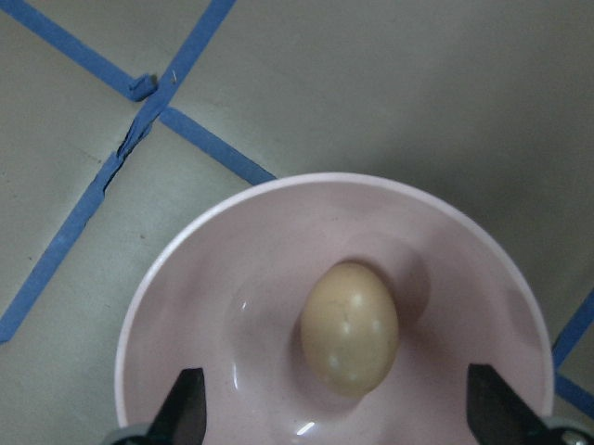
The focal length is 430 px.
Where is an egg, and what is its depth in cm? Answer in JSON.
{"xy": [349, 326], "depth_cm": 17.6}
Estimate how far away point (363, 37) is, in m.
0.209
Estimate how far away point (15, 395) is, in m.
0.223
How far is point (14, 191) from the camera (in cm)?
21.6
